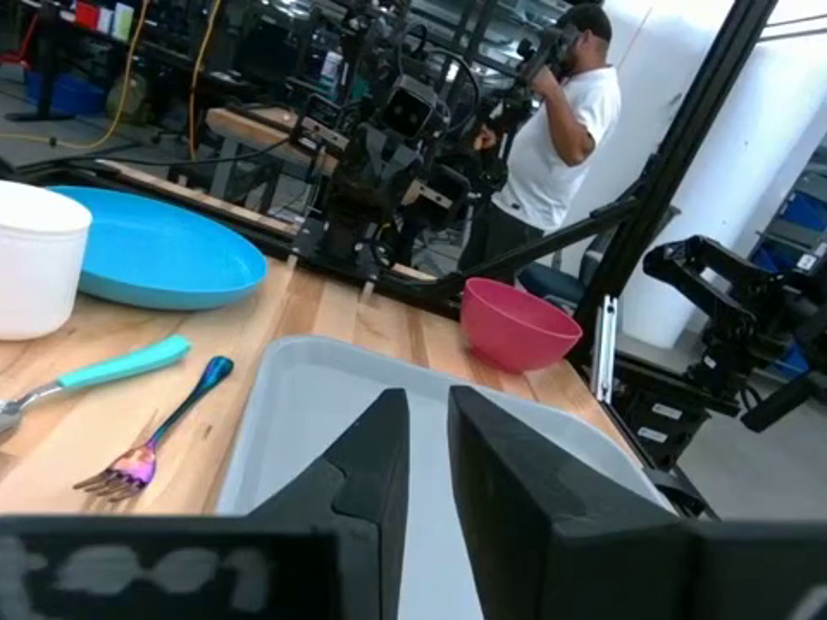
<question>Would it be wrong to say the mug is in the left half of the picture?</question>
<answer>no</answer>
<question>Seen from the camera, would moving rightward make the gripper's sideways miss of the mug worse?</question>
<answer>yes</answer>
